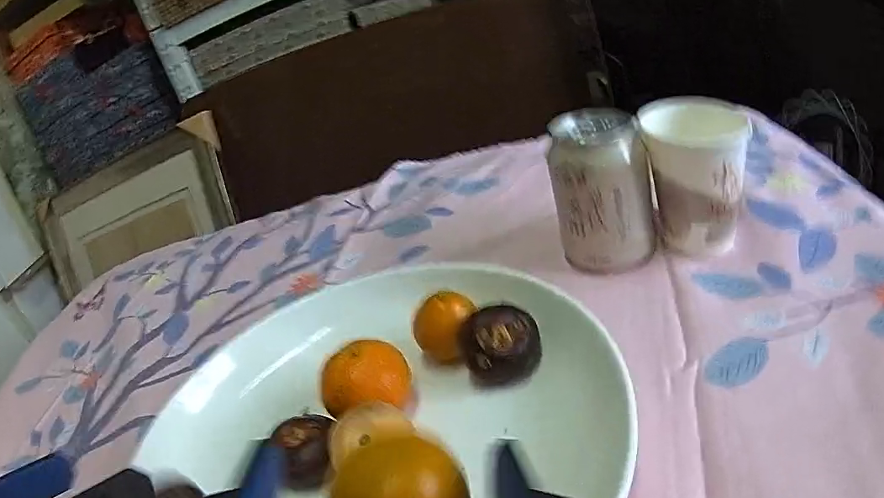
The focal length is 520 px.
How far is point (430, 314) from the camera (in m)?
0.28
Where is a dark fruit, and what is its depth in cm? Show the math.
Pixel: (498, 341)
Edges: (491, 305), (510, 383)
Size in pixels = sqrt((510 - 491)^2 + (383 - 305)^2) = 80 px
Real size: about 4.0 cm
Distance from the camera = focal length * real size / size in pixels = 520 * 4.0 / 80 = 26.0 cm
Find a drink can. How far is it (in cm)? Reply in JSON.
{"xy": [596, 156], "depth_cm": 27.2}
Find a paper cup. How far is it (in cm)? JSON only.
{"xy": [708, 204], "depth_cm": 26.0}
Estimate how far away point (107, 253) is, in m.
1.27
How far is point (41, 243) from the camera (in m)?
1.33
